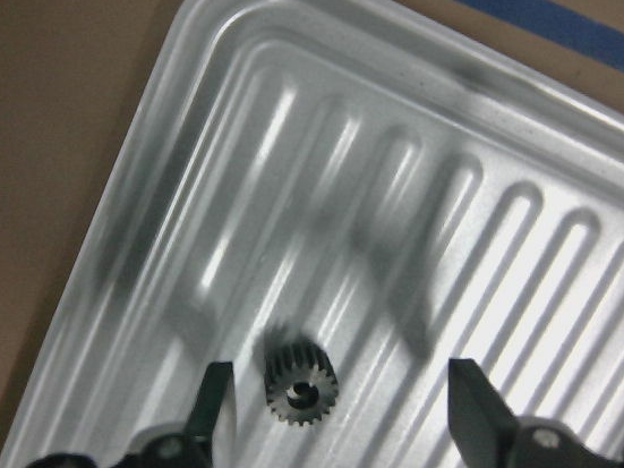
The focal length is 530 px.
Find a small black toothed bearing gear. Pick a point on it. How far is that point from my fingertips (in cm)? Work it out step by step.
Where the fingertips would meet: at (339, 385), depth ≈ 16.0 cm
Small black toothed bearing gear: at (300, 380), depth ≈ 15.0 cm
Ahead = object depth - fingertip depth = 15.0 - 16.0 = -1.0 cm
Right of the fingertips ≈ -1.2 cm
Down from the fingertips ≈ -0.5 cm
Straight-line distance = √(ahead² + right² + down²) = √((-1.0)² + (-1.2)² + (-0.5)²) = 1.6 cm
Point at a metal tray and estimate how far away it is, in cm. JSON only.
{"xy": [342, 173], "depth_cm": 15.3}
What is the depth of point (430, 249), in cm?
15.7
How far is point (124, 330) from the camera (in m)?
0.16
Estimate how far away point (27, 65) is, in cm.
14.6
